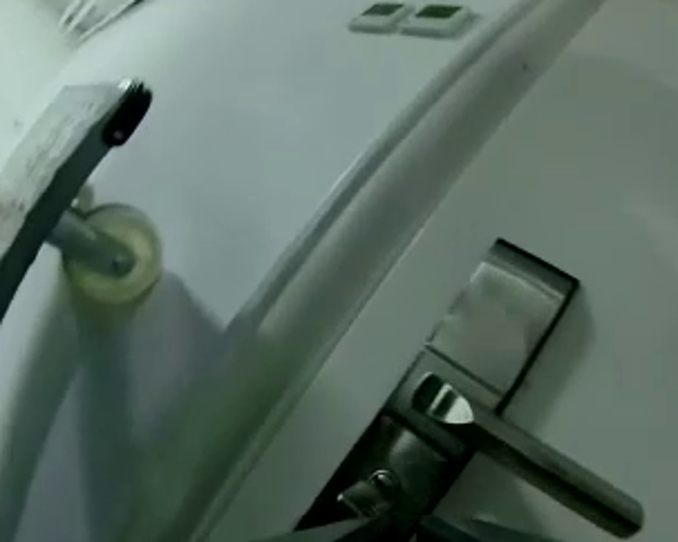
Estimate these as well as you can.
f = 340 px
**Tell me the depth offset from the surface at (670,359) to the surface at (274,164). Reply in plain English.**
Roughly 0.288 m farther from the camera.

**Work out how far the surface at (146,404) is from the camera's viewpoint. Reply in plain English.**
The depth is 0.360 m.

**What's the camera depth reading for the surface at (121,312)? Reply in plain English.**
The camera is 0.453 m from the surface at (121,312).

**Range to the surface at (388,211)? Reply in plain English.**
0.302 m or so.

